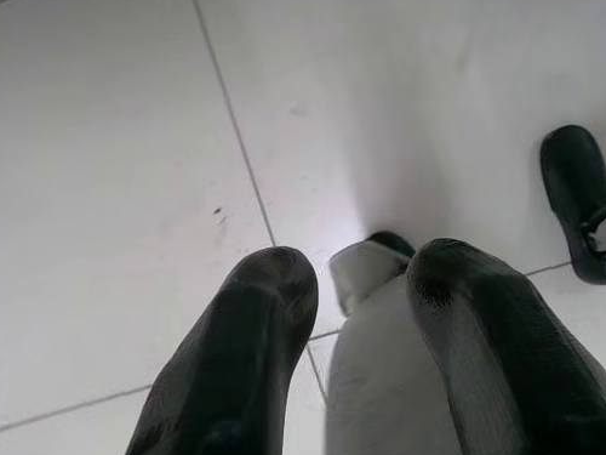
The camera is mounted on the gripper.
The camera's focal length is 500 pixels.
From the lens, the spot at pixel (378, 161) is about 62.7 cm away.
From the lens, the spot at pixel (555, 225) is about 59.9 cm away.
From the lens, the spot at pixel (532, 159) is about 60.1 cm away.
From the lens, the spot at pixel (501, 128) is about 60.1 cm away.
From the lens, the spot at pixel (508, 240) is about 61.1 cm away.
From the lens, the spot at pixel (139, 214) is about 68.6 cm away.
